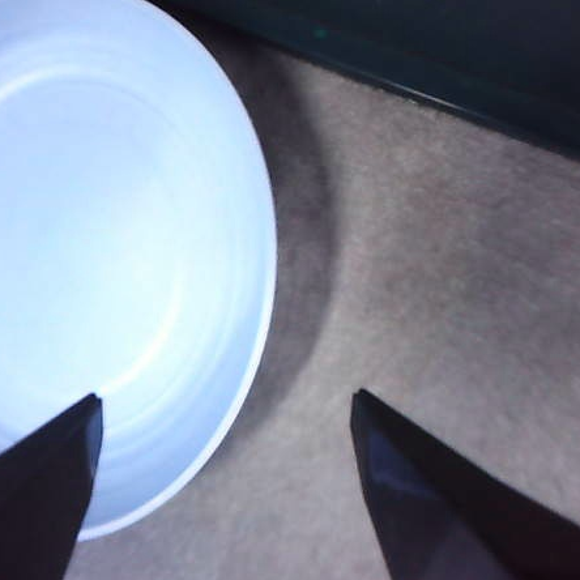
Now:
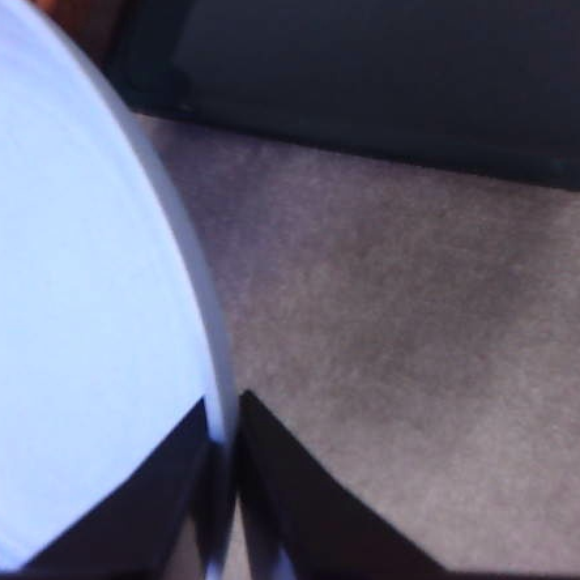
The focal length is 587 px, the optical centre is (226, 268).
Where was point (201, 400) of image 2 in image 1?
moved
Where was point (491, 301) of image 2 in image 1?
[530, 338]
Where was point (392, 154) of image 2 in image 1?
[433, 102]
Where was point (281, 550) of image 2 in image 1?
on the gripper
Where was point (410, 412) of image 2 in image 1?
hidden
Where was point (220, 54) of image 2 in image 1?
out of view
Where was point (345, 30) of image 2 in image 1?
out of view
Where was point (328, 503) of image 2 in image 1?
on the gripper
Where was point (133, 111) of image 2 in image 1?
out of view
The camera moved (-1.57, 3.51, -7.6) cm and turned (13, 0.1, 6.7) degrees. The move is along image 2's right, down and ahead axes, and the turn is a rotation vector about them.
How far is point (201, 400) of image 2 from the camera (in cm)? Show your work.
In image 1: it moved, so can't triangulate
Depth ≈ 11.6 cm
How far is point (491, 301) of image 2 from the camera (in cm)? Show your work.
In image 1: (530, 338)
Lens distortion: small
Corrected for the turn = (530, 338) rotated by (-13, -0.1, -6.7) degrees = (558, 440)
Disparity in y = 440 − 301 = 139 px
Pixels from centre = 440 − 268 = 172 px
Depth = (focal length × move down − pixels from centre × move ahead) ÷ disparity = (587 × 3.51 − 172 × (-7.6)) ÷ 139 = (2060.37 − (-1307.2)) ÷ 139 = 3367.57 ÷ 139 = 24.2 cm
